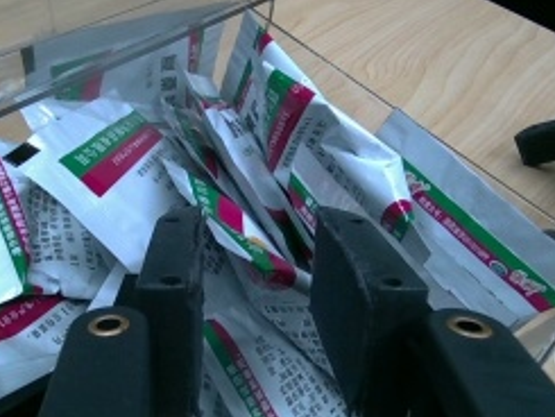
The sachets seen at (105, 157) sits 13.1cm from the camera.
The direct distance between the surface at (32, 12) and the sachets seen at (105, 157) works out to 23.3cm.
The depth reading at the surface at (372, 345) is 7.7cm.
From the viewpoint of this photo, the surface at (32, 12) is 30.2cm away.
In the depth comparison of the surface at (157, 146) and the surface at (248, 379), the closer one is the surface at (248, 379).
